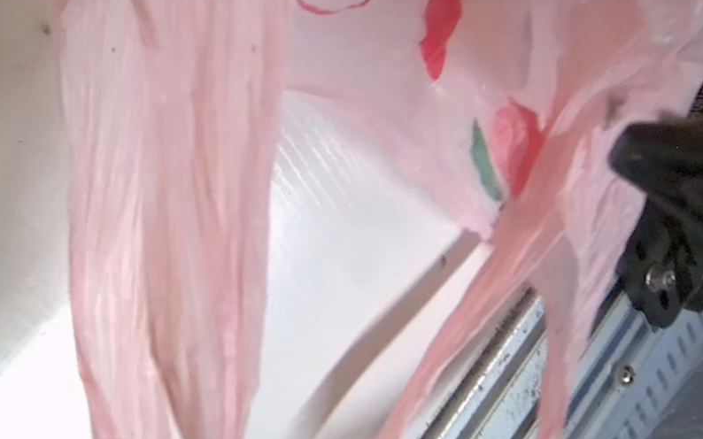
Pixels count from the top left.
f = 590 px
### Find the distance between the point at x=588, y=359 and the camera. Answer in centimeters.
33.9 centimeters

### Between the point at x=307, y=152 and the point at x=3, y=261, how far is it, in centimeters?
10.9 centimeters

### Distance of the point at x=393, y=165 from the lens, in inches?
9.5 inches

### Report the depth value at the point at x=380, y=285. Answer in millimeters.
248 millimeters

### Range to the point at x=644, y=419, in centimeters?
37.9 centimeters

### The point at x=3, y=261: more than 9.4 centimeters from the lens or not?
yes

